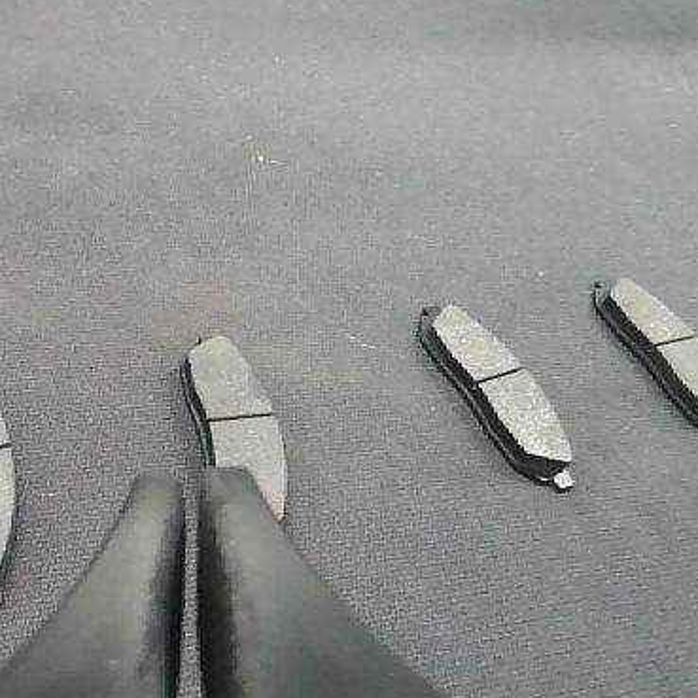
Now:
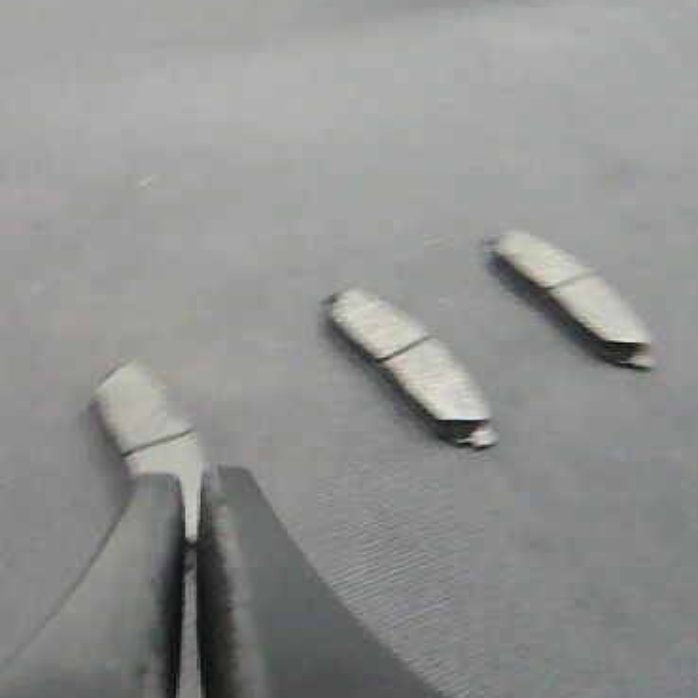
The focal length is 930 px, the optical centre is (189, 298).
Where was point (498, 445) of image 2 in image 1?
[576, 490]
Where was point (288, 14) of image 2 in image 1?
[426, 19]
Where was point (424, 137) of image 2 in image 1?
[546, 168]
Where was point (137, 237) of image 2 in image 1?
[245, 212]
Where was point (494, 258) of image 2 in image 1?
[601, 302]
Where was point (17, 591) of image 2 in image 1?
[83, 532]
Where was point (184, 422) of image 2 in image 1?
[265, 404]
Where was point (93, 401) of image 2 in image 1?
[180, 365]
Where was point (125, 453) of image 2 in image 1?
[205, 421]
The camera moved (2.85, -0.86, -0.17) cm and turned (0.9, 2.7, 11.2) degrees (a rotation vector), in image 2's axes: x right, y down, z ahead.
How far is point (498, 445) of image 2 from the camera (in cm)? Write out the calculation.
Match in image 1: (576, 490)
Lens distortion: small
Without the rotation = (576, 490) rotated by (-0.9, -2.7, -11.2) degrees = (557, 428)
Parallax in x = 557 - 498 = 59 px
Pixels from centre = 557 - 189 = 368 px
Depth = (focal length · move right - pixels from centre · move ahead) / parallax = (930 · 2.85 - 368 · (-0.17)) / 59 = (2650.5 - (-62.56)) / 59 = 2713.06 / 59 = 46.0 cm
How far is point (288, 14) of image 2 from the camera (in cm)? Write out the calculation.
Match in image 1: (426, 19)
Lens distortion: small
Without the rotation = (426, 19) rotated by (-0.9, -2.7, -11.2) degrees = (323, 1)
Parallax in x = 323 - 288 = 35 px
Pixels from centre = 323 - 189 = 134 px
Depth = (focal length · move right - pixels from centre · move ahead) / parallax = (930 · 2.85 - 134 · (-0.17)) / 35 = (2650.5 - (-22.78)) / 35 = 2673.28 / 35 = 76.4 cm
